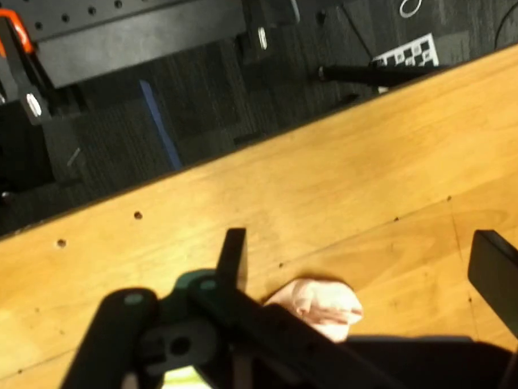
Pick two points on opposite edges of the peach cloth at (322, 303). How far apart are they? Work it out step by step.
Real span ~ 9.3 cm
Opposite edges: (287, 284), (356, 322)
Span in pixels = sqrt((356 - 287)**2 + (322 - 284)**2) = 79 px
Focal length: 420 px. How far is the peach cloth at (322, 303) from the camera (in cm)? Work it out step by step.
Distance from the camera = focal length * real span / span in pixels = 420 * 9.3 / 79 = 49.4 cm
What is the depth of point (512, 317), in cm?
13.2
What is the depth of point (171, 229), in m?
0.439
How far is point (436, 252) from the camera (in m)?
0.507
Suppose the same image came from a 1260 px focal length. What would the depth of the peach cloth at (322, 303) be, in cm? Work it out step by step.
Distance from the camera = focal length * real span / span in pixels = 1260 * 9.3 / 79 = 148.3 cm
